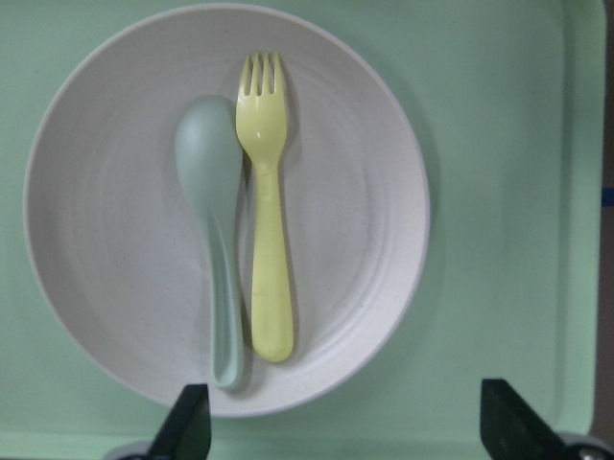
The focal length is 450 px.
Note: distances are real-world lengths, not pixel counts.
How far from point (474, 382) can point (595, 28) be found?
7.87 inches

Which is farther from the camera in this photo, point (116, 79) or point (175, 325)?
point (175, 325)

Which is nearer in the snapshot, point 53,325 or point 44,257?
point 44,257

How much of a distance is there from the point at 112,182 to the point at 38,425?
146mm

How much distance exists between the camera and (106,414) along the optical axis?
0.822ft

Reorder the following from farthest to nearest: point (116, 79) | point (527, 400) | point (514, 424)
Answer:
point (527, 400), point (116, 79), point (514, 424)

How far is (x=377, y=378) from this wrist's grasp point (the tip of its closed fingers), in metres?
0.092

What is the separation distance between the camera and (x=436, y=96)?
0.779 ft

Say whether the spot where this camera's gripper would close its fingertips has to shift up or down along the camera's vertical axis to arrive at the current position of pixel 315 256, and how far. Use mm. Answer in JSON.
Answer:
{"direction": "up", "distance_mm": 44}

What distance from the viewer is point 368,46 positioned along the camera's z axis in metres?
0.237

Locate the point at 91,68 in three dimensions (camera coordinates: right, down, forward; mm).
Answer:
(-104, -79, 213)

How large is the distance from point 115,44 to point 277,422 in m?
0.212

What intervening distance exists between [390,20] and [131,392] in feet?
0.816

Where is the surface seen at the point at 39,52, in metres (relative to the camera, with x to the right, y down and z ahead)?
(-0.147, -0.098, 0.242)

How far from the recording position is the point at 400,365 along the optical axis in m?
0.245

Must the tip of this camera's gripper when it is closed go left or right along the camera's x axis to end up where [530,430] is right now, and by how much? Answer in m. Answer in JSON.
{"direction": "right", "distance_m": 0.044}

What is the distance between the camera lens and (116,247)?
244 mm

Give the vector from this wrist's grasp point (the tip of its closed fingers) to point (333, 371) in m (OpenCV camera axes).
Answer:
(0.001, 0.013, 0.066)

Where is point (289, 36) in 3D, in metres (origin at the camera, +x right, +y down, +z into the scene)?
(-0.009, -0.096, 0.219)

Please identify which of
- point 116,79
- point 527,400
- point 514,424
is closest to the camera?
point 514,424

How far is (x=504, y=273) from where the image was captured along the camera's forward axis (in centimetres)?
24.1

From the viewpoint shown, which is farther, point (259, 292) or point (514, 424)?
point (259, 292)

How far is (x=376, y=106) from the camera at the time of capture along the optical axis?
21.9cm

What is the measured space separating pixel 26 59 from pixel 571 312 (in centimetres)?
32.7

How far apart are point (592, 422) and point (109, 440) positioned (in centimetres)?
26.9

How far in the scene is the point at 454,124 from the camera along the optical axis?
238 mm

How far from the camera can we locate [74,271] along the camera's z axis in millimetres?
241
